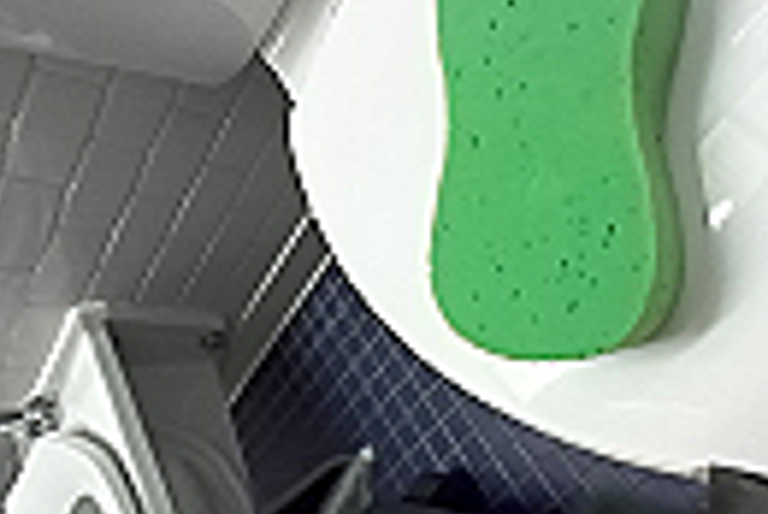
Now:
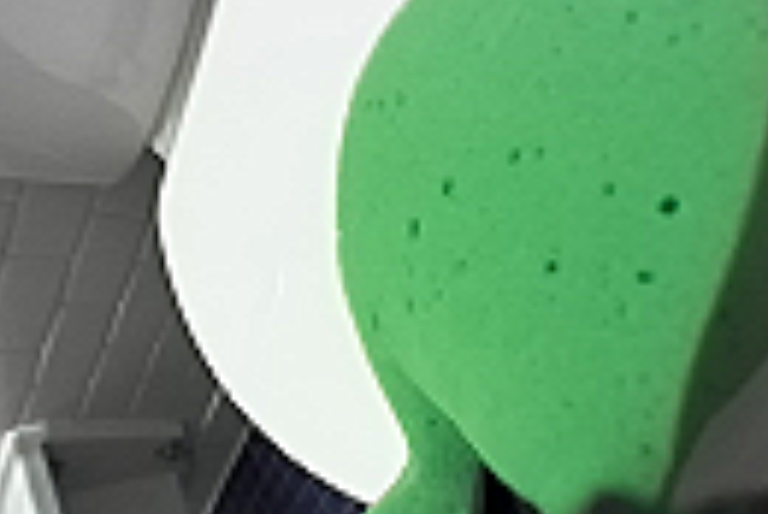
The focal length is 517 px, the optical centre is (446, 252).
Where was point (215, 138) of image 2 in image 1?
[352, 59]
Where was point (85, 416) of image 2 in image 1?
[142, 301]
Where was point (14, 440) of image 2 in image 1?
[79, 315]
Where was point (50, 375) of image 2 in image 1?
[115, 259]
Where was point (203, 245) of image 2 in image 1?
[336, 162]
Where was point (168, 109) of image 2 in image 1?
[308, 23]
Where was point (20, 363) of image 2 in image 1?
[91, 244]
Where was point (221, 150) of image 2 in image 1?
[358, 72]
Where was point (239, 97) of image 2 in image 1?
[382, 21]
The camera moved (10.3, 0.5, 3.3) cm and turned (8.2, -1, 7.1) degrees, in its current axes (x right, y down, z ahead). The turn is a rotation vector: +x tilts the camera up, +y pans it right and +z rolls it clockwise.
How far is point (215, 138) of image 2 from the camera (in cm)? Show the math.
Match in image 1: (352, 59)
Lens distortion: small
With the camera's turn undone = (352, 59) rotated by (-8.2, 1, -7.1) degrees = (347, 152)
Disparity in x = 347 − 215 = 132 px
Pixels from centre = 347 − 446 = -99 px
Depth = (focal length × move right − pixels from centre × move ahead) / disparity = (517 × 10.3 − (-99) × 3.3) / 132 = (5325.1 − (-326.7)) / 132 = 5651.8 / 132 = 42.8 cm
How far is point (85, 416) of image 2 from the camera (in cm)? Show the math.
Match in image 1: (142, 301)
Lens distortion: small
With the camera's turn undone = (142, 301) rotated by (-8.2, 1, -7.1) degrees = (158, 414)
Disparity in x = 158 − 85 = 73 px
Pixels from centre = 158 − 446 = -288 px
Depth = (focal length × move right − pixels from centre × move ahead) / disparity = (517 × 10.3 − (-288) × 3.3) / 73 = (5325.1 − (-950.4)) / 73 = 6275.5 / 73 = 86.0 cm
